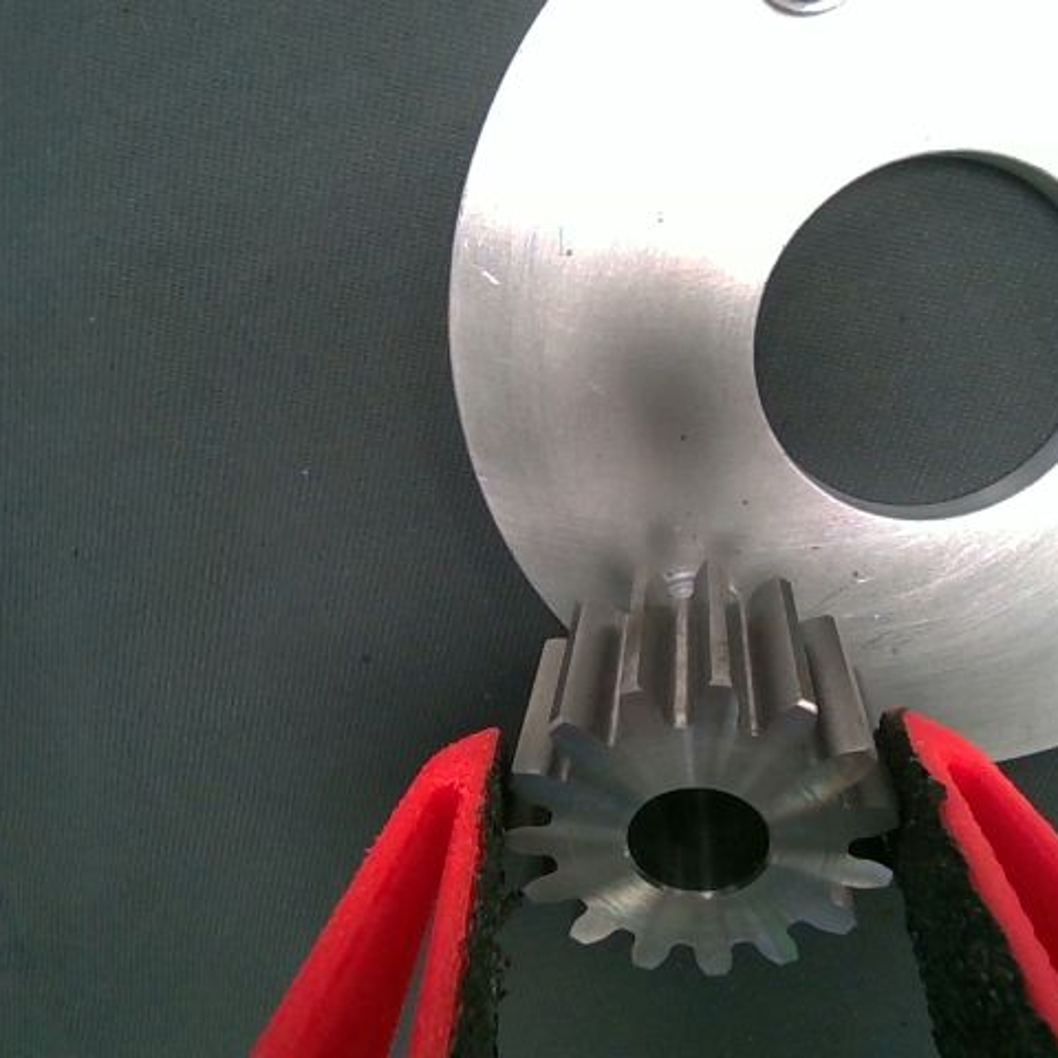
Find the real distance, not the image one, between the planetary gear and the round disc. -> 68 mm
